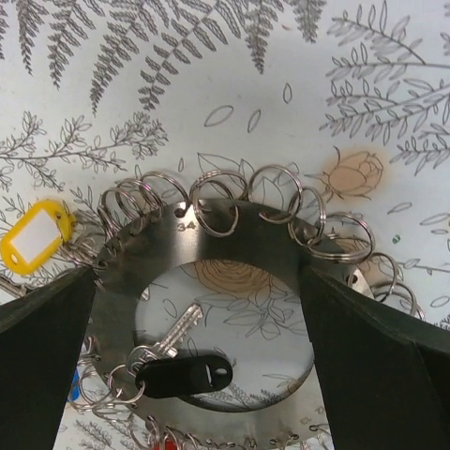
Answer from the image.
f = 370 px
Query: Which horizontal direction in the frame leads the black key near <178, 377> to the yellow tag near <35, 238>?
Result: left
Query: Tell me if the yellow tag near <35, 238> is up or down from the black key near <178, 377> in this photo.
Result: up
